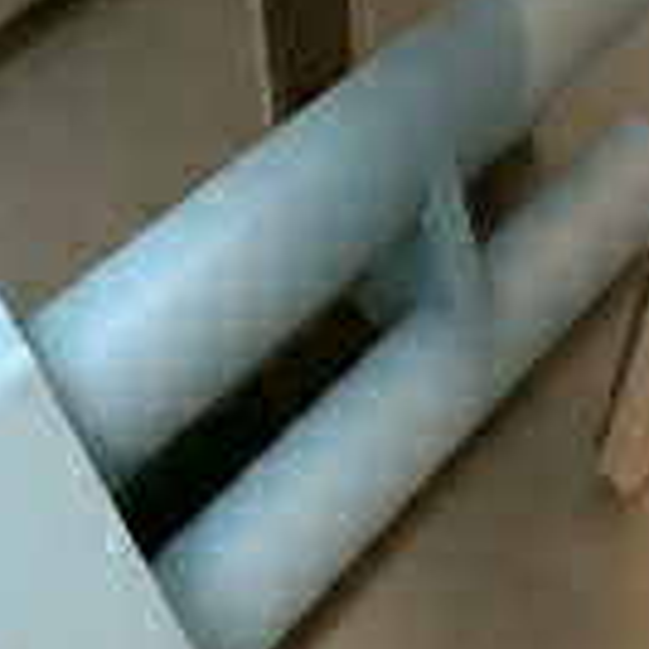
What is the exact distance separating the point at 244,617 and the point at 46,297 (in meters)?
0.080

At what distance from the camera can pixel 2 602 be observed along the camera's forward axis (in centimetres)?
8.2

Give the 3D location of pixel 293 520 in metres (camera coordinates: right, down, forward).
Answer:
(-0.004, 0.021, 0.110)

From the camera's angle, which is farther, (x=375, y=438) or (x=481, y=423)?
(x=481, y=423)

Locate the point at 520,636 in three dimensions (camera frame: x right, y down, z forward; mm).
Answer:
(33, 39, 122)

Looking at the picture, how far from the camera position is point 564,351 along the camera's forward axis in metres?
0.144

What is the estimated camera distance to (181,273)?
96 millimetres

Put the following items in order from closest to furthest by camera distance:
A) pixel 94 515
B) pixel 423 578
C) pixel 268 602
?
pixel 94 515 → pixel 268 602 → pixel 423 578

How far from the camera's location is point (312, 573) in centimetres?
11.1

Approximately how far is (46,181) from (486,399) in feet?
0.352

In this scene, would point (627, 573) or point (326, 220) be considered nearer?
point (326, 220)

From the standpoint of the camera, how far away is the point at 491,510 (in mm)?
132

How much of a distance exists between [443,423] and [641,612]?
0.042 m

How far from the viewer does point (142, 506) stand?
0.455ft

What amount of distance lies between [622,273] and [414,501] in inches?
2.26

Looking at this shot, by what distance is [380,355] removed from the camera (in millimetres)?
122

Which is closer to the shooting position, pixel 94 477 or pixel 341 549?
pixel 94 477

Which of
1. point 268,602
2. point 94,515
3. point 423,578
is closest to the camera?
point 94,515

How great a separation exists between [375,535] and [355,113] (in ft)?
0.161

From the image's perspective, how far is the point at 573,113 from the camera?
17.1 centimetres

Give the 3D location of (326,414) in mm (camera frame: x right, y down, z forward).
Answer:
(1, 10, 117)

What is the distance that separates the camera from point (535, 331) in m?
0.128
